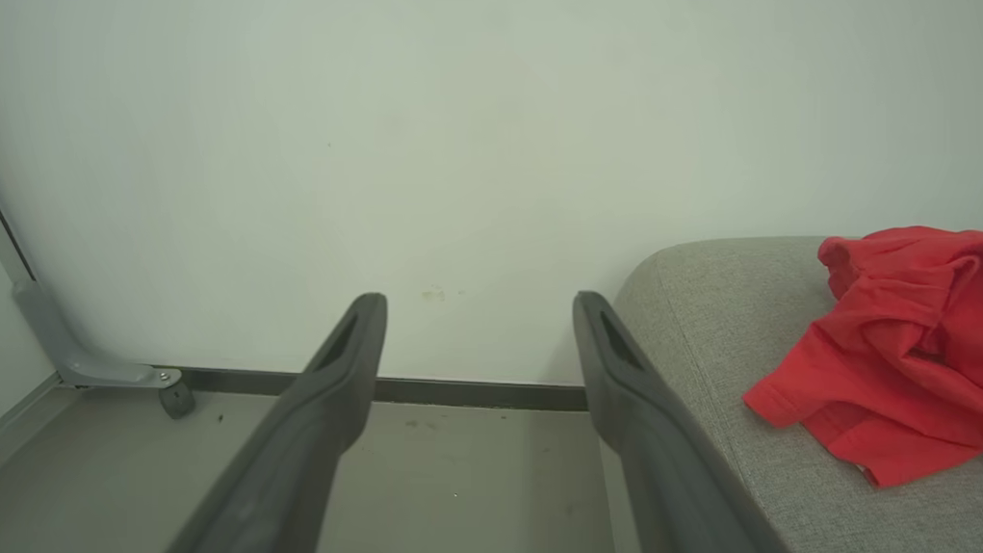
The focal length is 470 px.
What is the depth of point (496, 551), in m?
0.565
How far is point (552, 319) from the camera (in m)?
0.661
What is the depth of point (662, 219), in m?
0.564
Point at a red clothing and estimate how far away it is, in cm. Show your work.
Position in the image: (952, 359)
Endpoints: (927, 474), (932, 229)
Size in the image = √((932 - 927)² + (474 - 229)²) = 245 px
True size ≈ 12.9 cm
Distance = focal length × true size / size in the image = 470 × 12.9 / 245 = 24.7 cm
